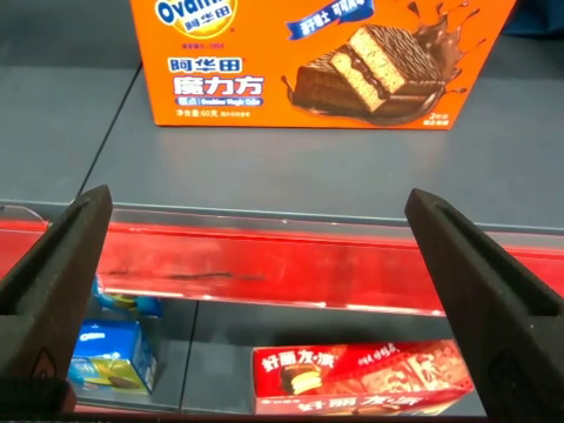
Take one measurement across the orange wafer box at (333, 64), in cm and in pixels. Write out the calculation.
True span: about 18.8 cm
Endpoints: (143, 64), (483, 64)
Span in pixels = 483 - 143 = 340 px
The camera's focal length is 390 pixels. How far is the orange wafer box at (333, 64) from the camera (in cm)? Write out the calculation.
Depth = focal length * true span / span in pixels = 390 * 18.8 / 340 = 21.6 cm
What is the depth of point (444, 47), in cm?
20.3
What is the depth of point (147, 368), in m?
0.52
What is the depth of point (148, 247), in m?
0.20
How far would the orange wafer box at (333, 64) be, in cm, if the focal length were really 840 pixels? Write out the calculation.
Depth = focal length * true span / span in pixels = 840 * 18.8 / 340 = 46.4 cm
